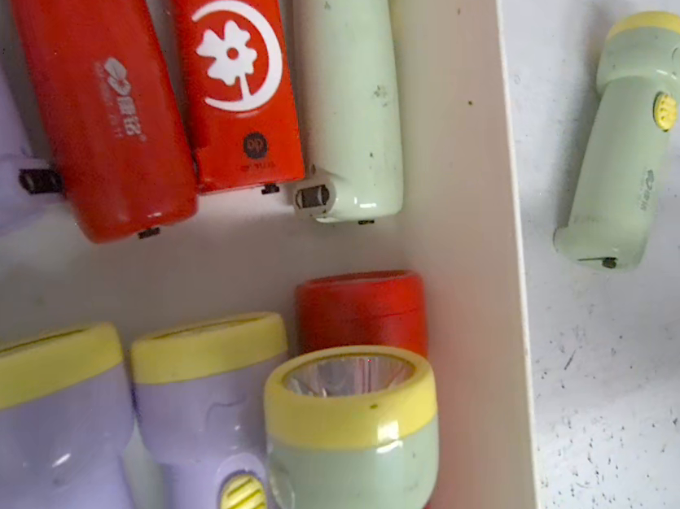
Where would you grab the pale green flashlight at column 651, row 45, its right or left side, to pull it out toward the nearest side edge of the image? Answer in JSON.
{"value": "right"}
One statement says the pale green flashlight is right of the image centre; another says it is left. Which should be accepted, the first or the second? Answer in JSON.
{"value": "the first"}
